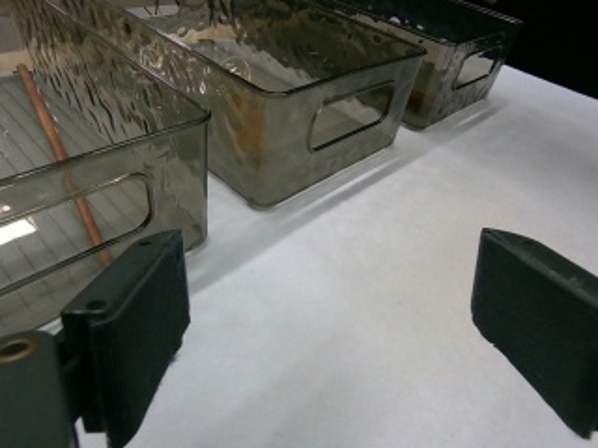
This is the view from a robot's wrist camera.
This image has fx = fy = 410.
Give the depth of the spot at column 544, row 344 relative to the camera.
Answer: 0.08 metres
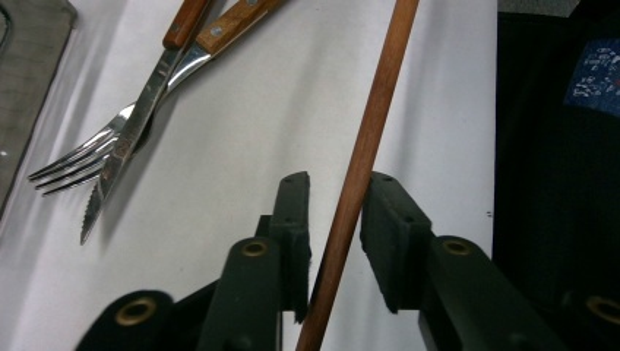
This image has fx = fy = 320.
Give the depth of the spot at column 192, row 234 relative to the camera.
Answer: 0.15 metres
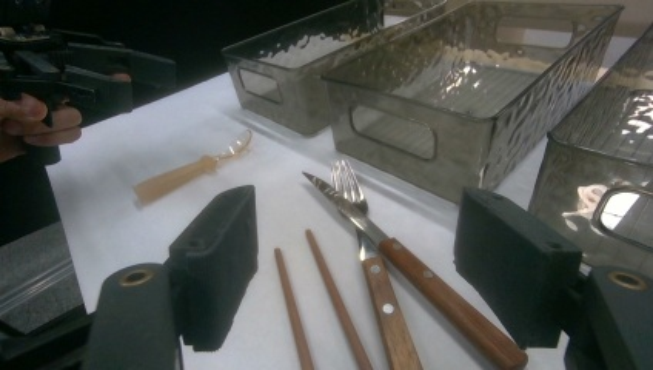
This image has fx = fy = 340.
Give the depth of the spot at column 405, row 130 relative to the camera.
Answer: 0.27 metres
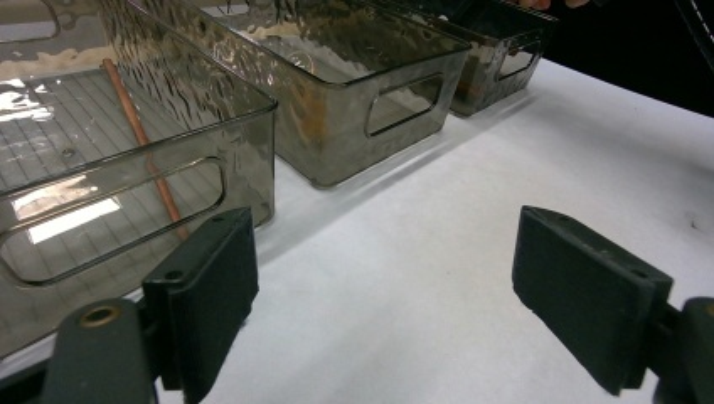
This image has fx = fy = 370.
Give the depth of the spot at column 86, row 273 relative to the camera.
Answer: 0.15 metres
